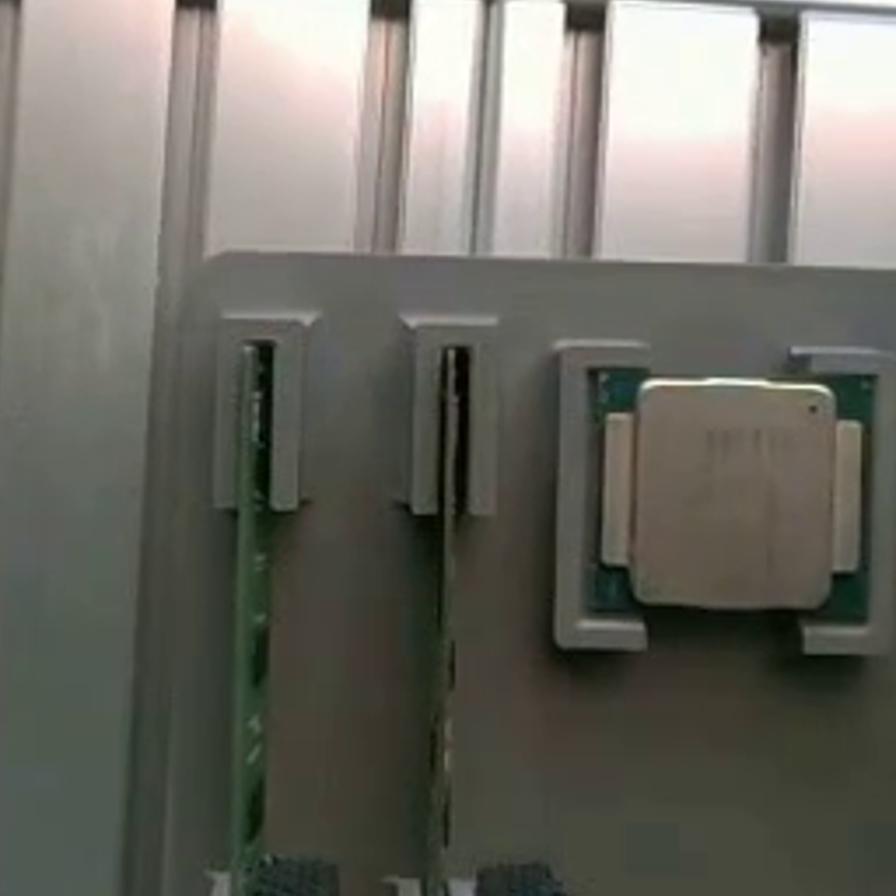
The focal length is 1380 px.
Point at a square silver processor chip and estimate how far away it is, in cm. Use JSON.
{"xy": [736, 453], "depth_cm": 26.0}
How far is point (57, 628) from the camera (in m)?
0.279
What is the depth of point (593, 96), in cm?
28.5
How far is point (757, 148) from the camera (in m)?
0.285
